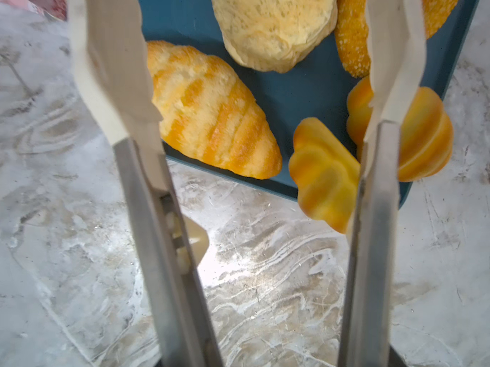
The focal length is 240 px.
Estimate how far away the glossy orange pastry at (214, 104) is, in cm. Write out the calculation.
Real size: about 6.5 cm
Edges: (194, 158), (229, 66)
Apparent size = sqrt((229 - 194)^2 + (158 - 66)^2) = 98 px
Distance from the camera = focal length * real size / apparent size = 240 * 6.5 / 98 = 15.9 cm
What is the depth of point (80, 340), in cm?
21.5
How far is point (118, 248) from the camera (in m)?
0.209
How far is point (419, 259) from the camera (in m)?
0.245
